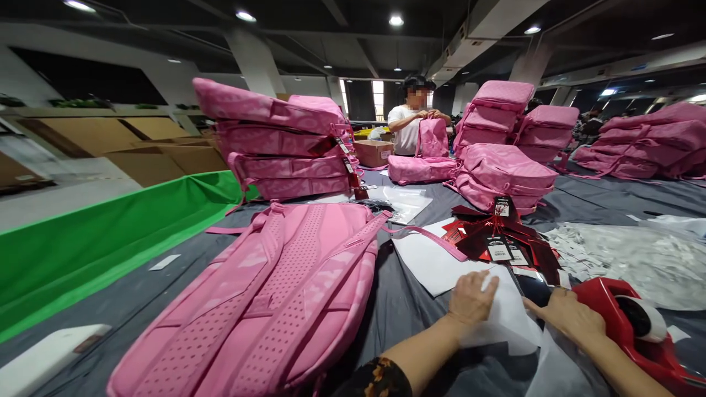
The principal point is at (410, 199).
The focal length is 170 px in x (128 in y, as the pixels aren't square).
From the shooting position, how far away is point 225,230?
629 mm

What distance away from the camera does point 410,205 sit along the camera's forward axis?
2.647ft

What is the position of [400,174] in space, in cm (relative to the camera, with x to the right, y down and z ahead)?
(-6.0, -19.3, 101.7)

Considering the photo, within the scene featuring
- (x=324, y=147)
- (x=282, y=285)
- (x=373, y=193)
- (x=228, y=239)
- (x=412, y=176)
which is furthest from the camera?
(x=412, y=176)

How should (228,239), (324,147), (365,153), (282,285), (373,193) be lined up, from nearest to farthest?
(282,285) → (228,239) → (324,147) → (373,193) → (365,153)

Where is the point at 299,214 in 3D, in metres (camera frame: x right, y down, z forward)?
(-0.324, 0.058, 0.502)

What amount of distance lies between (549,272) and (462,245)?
241mm

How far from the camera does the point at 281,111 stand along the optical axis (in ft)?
2.209

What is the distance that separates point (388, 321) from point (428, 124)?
144.8 centimetres

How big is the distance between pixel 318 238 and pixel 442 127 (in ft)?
4.591

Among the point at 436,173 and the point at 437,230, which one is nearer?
the point at 437,230

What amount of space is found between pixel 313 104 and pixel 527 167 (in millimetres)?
1452

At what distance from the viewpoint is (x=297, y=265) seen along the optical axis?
0.367 m

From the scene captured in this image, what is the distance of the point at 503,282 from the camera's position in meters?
0.451

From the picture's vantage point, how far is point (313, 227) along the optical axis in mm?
468

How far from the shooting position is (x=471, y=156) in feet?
3.024

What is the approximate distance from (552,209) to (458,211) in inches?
18.94

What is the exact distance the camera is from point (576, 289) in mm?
438

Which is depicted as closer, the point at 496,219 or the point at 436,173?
the point at 496,219

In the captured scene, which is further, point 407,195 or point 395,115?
point 395,115

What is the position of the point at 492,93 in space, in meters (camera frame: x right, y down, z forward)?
(0.465, -0.805, 0.990)

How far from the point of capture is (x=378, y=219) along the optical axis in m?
0.483

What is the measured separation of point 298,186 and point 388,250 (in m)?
0.638
